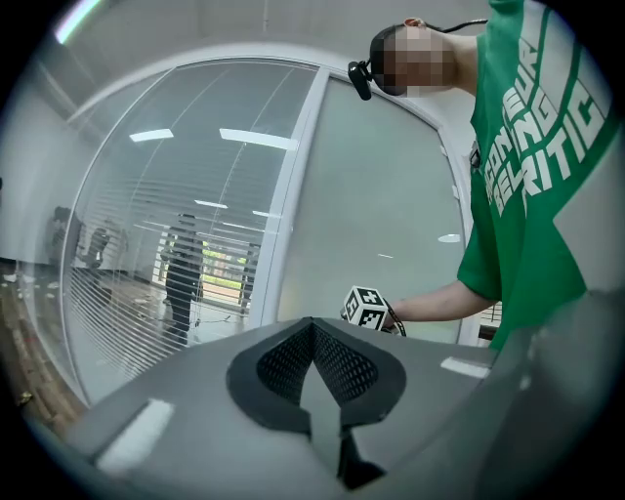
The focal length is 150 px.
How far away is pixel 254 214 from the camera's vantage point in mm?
400

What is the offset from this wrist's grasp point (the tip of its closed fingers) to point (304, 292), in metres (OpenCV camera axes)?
(-0.031, 0.082, 0.312)

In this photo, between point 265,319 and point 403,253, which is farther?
point 403,253

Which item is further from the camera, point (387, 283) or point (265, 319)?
point (387, 283)

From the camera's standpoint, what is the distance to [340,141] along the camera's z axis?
1.691 ft

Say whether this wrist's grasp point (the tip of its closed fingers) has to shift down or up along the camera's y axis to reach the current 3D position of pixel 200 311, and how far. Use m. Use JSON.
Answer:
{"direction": "down", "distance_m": 0.126}

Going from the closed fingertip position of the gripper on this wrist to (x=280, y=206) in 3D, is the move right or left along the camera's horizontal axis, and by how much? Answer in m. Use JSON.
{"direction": "left", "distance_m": 0.097}

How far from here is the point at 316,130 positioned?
50.3 centimetres

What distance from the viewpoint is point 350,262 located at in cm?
45.9

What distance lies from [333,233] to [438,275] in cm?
51.7

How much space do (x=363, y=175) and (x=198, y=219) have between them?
0.578 metres

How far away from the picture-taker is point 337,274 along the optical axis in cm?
44.7

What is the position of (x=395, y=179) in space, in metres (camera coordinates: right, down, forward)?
(0.347, -0.283, 0.538)

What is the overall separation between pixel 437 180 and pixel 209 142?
1.042m

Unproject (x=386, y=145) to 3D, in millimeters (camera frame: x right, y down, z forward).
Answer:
(343, -471, 560)

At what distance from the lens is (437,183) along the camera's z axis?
0.597m

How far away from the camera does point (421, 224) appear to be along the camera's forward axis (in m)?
0.534

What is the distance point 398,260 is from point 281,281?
0.416 meters

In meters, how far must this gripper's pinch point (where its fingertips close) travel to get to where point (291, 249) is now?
0.334

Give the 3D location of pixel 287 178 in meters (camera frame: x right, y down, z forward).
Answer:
(-0.075, -0.210, 0.424)

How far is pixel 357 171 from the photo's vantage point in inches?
20.04

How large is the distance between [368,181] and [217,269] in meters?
0.585

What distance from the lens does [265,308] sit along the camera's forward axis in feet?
1.183

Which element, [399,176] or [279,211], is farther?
[399,176]

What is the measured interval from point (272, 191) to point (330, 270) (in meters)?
0.296
